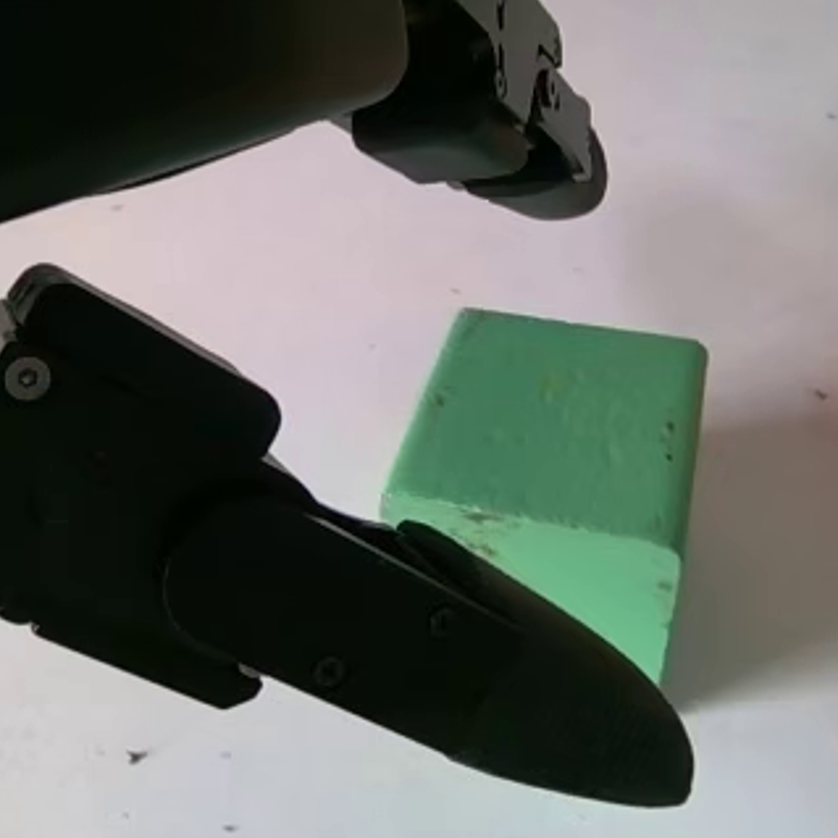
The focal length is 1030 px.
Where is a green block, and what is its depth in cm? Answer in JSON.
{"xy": [555, 492], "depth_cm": 15.7}
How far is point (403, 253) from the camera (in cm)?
28.8
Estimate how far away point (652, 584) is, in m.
0.153
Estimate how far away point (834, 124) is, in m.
0.315
